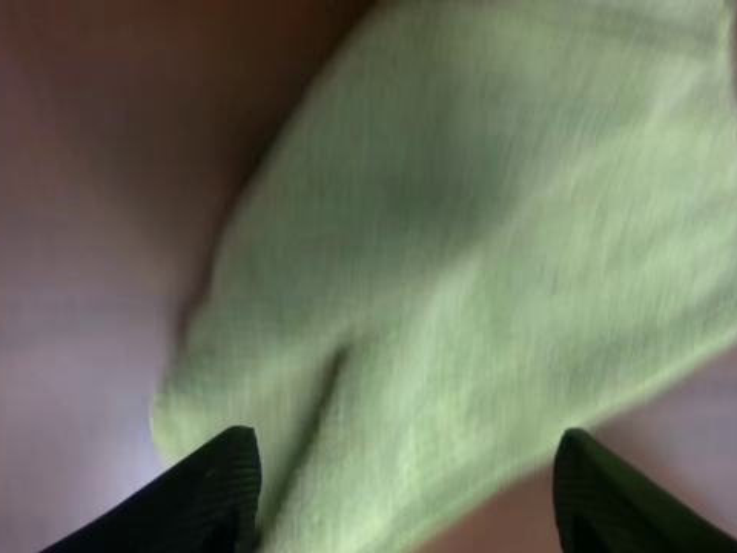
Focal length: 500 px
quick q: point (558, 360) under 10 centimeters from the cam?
no
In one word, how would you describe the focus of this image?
Blurry
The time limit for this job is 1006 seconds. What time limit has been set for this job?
1006 seconds
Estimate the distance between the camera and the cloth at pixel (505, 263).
19.9 centimeters
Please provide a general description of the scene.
A pale green, creased cloth lies across a brownish surface and fills much of the view. Two dark gripper fingers are visible at the bottom edge of the photo.
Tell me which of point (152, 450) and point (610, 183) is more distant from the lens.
point (610, 183)
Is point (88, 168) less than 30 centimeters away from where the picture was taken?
yes
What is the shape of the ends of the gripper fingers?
Rounded and tapered
